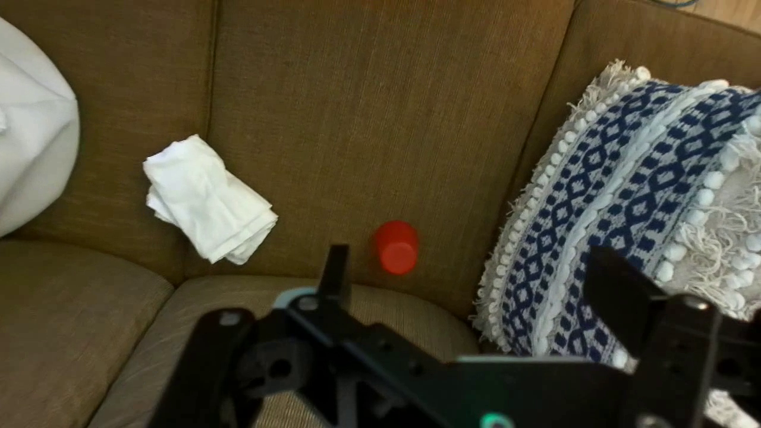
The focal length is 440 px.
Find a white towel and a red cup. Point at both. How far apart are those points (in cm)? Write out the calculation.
White towel: pixel (199, 198), depth ~ 67.9 cm
Red cup: pixel (397, 244), depth ~ 66.6 cm
Difference in the image plane ~ 31.6 cm
Depth difference = 67.9 - 66.6 = 1.3 cm
Total distance = sqrt(difference in the image plane**2 + depth difference**2) = sqrt(31.6**2 + 1.3**2) = 31.6 cm
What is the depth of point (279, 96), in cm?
69.9
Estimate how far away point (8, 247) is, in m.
0.710
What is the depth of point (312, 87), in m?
0.695
